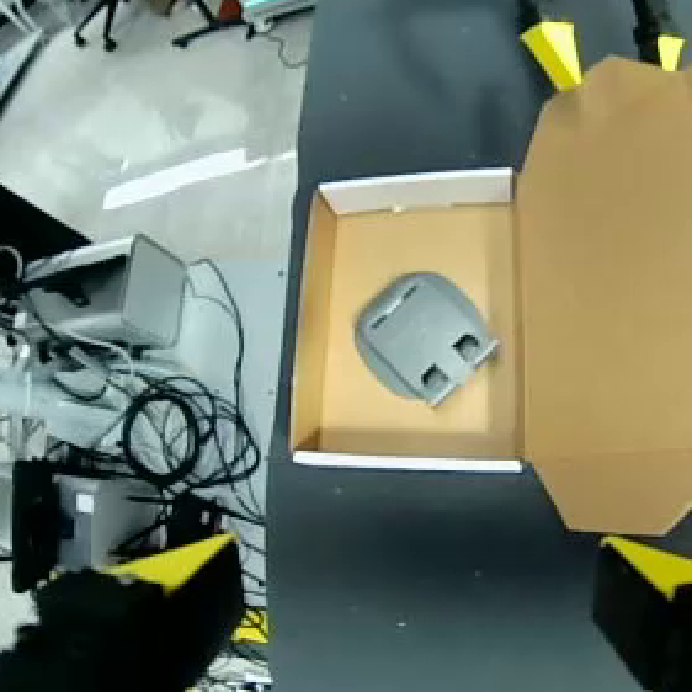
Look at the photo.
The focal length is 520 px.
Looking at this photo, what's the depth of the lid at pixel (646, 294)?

23.4 cm

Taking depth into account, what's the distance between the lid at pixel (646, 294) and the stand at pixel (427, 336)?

15.1 cm

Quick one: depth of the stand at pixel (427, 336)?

34.2 cm

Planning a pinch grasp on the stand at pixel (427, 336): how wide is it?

8.3 cm

